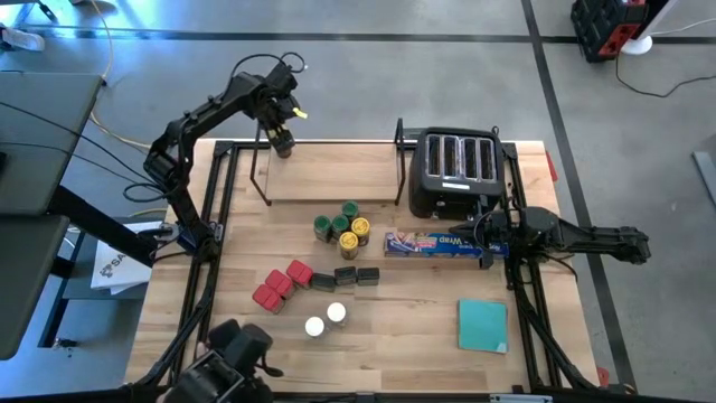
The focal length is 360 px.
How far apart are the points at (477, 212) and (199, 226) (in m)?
0.717
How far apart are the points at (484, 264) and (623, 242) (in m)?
0.345
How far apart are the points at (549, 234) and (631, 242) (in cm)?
20.4
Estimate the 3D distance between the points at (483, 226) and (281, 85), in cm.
60.3
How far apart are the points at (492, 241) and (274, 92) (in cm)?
62.9
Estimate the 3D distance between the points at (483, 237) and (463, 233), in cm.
5.1
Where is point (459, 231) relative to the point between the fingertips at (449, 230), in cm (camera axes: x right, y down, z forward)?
2.2, 0.2, -1.2
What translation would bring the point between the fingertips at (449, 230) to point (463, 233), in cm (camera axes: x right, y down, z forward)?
3.2, 0.7, -1.7
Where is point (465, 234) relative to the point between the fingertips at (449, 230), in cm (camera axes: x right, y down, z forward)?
3.6, 0.9, -2.0
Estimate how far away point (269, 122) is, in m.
0.914
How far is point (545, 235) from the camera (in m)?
0.830
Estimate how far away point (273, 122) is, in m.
0.925
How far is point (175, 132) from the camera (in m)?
0.696
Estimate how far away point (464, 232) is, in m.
0.879
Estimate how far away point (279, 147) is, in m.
0.940
